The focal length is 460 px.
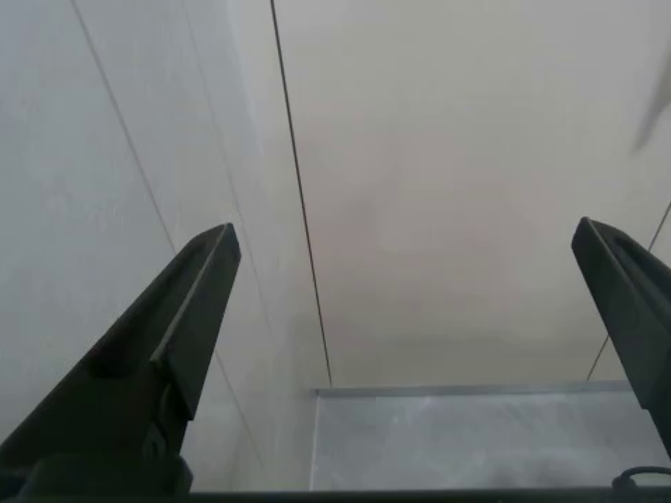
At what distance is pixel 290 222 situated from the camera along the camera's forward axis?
0.538 m

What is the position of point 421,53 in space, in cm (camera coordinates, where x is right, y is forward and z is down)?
(7.7, 40.5, -17.7)

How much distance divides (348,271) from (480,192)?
0.192 meters

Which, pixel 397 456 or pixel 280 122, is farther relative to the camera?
pixel 397 456

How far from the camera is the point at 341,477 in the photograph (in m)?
0.728

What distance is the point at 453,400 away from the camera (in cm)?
79.2

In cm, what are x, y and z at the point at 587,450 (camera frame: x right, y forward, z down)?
(41.3, 70.5, 32.7)

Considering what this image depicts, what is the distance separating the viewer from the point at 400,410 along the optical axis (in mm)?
786

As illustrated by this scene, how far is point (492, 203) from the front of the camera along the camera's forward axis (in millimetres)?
507

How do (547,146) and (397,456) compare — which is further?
(397,456)

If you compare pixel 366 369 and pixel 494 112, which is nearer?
pixel 494 112

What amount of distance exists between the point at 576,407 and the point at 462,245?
1.423 ft

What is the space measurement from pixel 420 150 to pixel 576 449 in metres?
0.581

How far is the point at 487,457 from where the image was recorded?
0.720 meters

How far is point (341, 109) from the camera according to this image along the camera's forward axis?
444 mm

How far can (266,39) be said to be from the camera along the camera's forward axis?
0.407 meters

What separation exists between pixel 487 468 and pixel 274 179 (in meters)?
0.567

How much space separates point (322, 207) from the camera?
521mm

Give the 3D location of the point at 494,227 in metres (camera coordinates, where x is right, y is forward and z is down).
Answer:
(0.189, 0.530, -0.029)

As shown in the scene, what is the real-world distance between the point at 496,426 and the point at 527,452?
60mm

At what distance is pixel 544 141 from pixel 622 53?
0.101 metres
